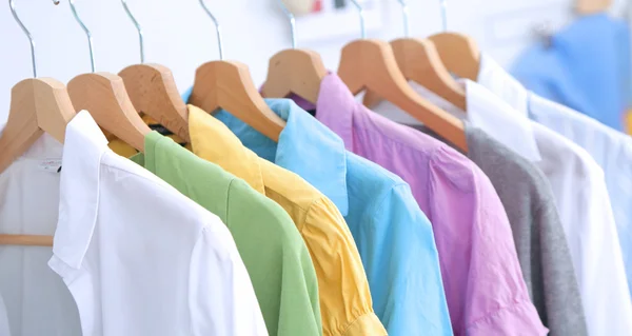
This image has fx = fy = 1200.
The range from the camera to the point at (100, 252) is 130 centimetres.
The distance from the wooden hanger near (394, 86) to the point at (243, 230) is 44 centimetres.
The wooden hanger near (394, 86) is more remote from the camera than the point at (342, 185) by 23 centimetres.
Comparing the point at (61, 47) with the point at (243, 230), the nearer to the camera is the point at (243, 230).
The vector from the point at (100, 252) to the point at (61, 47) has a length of 65 centimetres.
